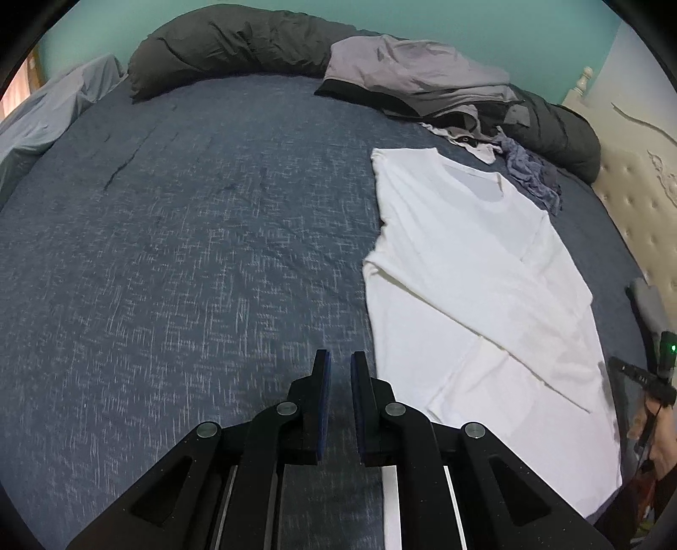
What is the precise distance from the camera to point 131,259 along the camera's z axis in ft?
0.677

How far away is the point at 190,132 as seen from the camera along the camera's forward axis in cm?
33.3

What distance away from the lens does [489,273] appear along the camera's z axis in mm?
295

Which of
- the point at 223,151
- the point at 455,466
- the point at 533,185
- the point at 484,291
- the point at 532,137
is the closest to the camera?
the point at 455,466

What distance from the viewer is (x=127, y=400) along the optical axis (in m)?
0.147

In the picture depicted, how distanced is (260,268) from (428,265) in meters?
0.176

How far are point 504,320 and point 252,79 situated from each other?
0.734 metres

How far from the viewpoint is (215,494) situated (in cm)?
4.3

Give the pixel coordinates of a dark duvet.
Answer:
(228, 46)

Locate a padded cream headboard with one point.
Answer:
(635, 186)

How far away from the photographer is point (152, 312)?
0.619ft

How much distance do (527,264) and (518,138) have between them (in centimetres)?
65.7

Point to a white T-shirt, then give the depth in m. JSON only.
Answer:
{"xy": [478, 270], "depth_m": 0.292}

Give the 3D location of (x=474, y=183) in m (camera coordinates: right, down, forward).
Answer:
(0.251, -0.194, 0.407)

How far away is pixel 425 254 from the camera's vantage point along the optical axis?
0.281 meters

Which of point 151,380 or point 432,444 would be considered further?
point 151,380

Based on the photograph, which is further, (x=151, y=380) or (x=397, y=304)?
(x=397, y=304)

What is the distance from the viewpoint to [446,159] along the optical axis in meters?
0.421

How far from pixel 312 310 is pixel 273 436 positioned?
165mm

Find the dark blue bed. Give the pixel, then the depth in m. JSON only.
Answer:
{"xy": [190, 236], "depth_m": 0.235}

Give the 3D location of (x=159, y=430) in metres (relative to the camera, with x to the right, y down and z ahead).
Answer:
(-0.140, 0.111, 0.145)
